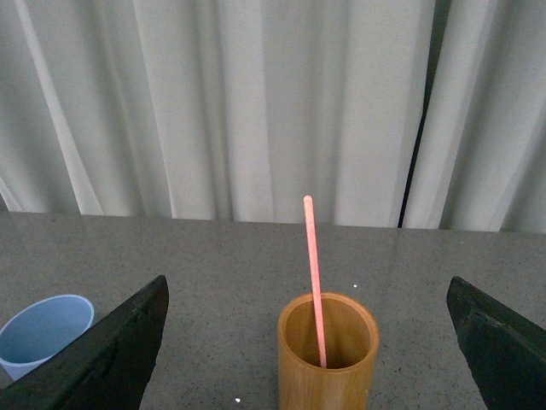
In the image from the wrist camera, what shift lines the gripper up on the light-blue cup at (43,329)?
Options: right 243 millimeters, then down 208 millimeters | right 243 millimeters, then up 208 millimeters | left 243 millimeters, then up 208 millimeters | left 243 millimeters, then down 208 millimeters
left 243 millimeters, then down 208 millimeters
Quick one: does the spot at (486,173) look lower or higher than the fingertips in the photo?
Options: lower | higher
higher
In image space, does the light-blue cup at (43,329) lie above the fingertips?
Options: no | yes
no
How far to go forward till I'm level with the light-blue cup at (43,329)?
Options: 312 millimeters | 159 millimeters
159 millimeters
